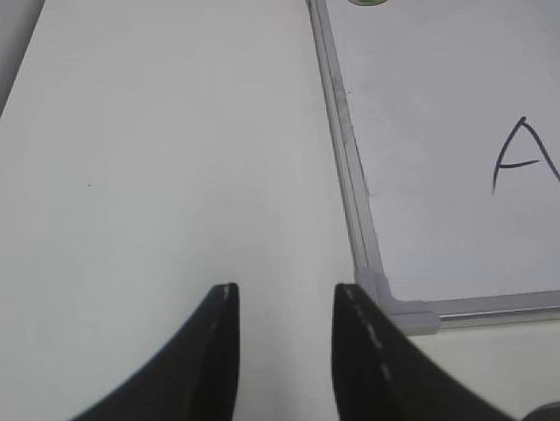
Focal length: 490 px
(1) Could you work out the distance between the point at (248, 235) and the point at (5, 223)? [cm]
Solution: My estimate is 21.7 centimeters.
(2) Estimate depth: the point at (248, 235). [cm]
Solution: It's roughly 39.9 centimeters from the lens.
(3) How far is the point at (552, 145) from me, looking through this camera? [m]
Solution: It's 0.416 meters away.
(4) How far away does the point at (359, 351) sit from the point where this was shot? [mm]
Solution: 92 millimeters, roughly.
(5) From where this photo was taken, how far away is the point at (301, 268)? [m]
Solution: I'd say 0.378 meters.
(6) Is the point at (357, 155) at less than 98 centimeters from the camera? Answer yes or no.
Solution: Yes.
